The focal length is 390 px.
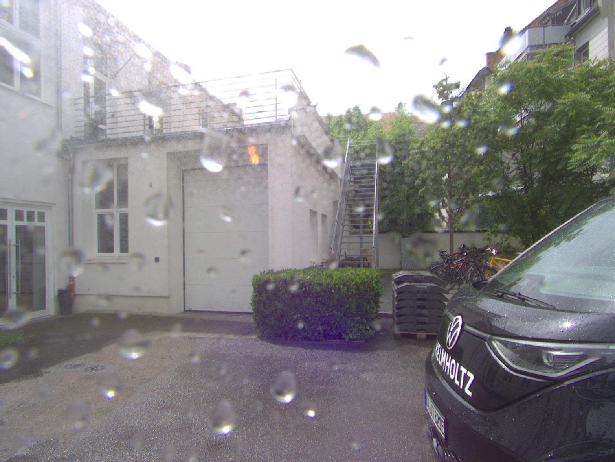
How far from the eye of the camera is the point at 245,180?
29.9ft

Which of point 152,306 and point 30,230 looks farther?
point 30,230

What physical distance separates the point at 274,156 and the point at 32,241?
21.4 feet

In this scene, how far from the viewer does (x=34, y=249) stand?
29.5 ft

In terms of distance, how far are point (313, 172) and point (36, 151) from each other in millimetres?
6585

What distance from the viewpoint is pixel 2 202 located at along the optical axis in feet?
25.5

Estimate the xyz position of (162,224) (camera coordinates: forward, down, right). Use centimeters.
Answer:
(875, -14, -336)

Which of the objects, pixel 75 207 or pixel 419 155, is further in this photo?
pixel 419 155

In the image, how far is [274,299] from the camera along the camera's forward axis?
6.30m

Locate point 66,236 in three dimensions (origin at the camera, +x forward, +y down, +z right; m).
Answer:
(9.23, 0.13, -5.96)

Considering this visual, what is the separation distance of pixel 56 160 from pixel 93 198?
1170 mm

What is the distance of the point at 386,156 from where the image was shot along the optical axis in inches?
752

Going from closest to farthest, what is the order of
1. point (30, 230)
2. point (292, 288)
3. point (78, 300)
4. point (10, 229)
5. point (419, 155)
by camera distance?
point (292, 288)
point (10, 229)
point (78, 300)
point (30, 230)
point (419, 155)

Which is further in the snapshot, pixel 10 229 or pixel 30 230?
pixel 30 230

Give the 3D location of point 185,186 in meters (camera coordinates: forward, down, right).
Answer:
(9.38, -1.05, -3.02)

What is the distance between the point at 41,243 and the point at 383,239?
14.1 meters

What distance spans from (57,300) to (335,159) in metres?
8.66

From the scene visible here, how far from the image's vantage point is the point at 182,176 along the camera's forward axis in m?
9.41

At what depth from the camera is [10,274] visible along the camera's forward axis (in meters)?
7.89

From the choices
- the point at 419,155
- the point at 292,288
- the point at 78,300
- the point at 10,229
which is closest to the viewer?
the point at 292,288

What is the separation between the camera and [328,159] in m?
11.3

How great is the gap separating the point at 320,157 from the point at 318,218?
171cm

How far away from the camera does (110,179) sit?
10.1 metres
